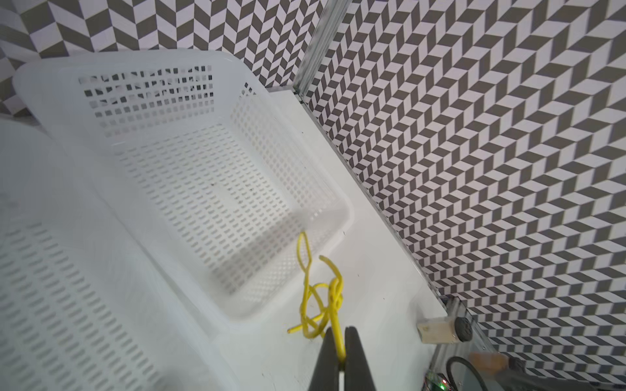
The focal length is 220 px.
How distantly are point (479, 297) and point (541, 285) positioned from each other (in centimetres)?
14.1

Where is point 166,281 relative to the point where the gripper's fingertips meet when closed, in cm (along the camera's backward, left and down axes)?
(-12.7, 17.0, 1.5)

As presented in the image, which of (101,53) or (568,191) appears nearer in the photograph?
(101,53)

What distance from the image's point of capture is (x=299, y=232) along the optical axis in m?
0.43

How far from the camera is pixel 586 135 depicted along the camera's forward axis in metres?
0.36

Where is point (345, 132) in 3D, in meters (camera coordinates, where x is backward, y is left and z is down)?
(-0.635, -0.032, -0.215)

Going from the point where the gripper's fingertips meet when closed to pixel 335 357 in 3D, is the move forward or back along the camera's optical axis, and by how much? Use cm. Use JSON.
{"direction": "back", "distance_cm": 2.3}

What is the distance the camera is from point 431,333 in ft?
1.57

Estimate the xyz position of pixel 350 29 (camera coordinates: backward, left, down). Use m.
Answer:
(-0.514, -0.034, -0.400)

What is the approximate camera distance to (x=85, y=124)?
289mm

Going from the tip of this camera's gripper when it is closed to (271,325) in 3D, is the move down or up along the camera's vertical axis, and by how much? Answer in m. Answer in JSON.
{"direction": "down", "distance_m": 0.117}

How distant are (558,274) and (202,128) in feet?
2.53

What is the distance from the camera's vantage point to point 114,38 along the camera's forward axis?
28.6 centimetres

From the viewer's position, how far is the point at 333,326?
8.7 cm

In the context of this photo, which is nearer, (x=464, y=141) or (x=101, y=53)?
(x=101, y=53)

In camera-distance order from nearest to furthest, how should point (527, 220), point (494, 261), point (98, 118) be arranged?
point (98, 118) < point (527, 220) < point (494, 261)

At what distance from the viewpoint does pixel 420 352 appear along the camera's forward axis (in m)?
0.48

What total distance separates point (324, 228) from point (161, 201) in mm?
258

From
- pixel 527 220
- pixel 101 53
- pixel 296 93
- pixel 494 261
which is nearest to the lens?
pixel 101 53

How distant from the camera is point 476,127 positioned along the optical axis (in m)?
0.45

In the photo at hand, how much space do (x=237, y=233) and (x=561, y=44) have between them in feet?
1.93

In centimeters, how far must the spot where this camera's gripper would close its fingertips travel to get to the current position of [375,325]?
39.6

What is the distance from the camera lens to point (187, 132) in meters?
0.39

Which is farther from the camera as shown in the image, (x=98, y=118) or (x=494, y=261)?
(x=494, y=261)

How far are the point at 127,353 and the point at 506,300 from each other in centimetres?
73.8

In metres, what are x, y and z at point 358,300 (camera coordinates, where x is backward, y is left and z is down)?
(-0.448, -0.046, 0.169)

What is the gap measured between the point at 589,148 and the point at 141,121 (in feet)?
2.40
